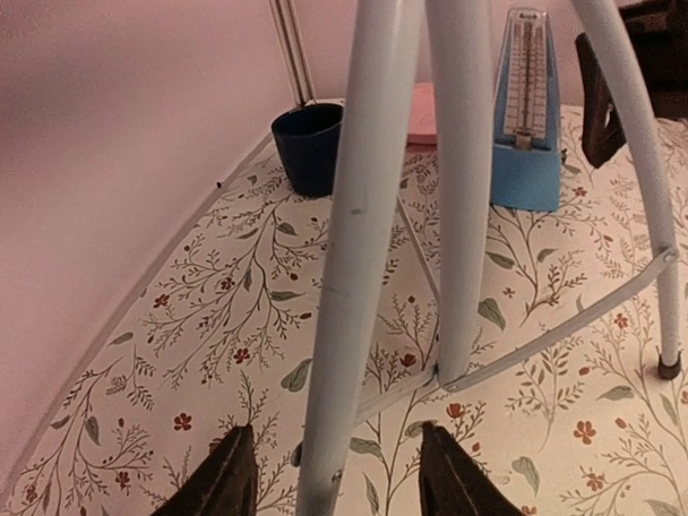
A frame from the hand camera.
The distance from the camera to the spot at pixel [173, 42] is 41 cm.
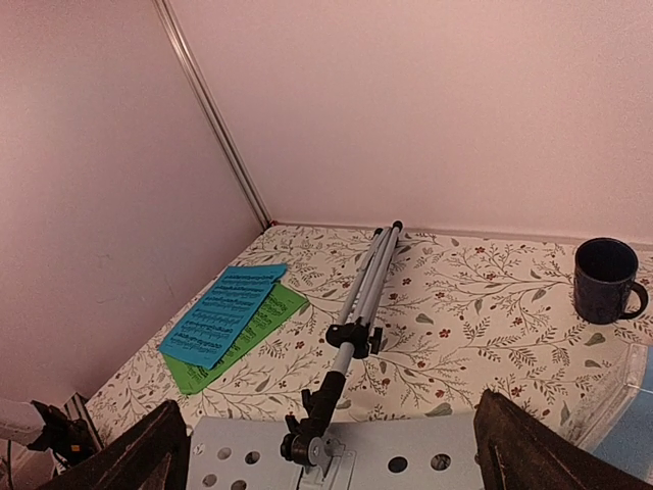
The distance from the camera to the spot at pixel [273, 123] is 80 cm.
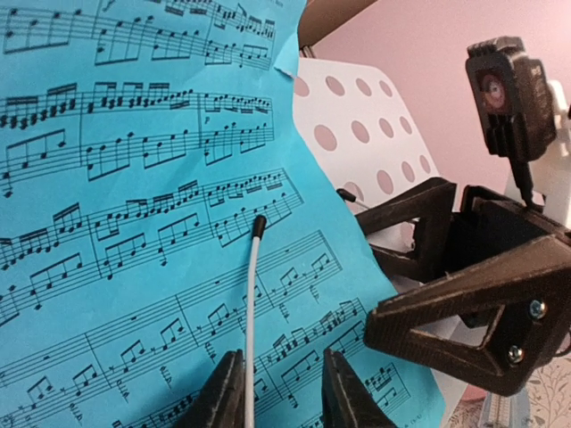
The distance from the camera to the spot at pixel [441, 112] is 59 cm.
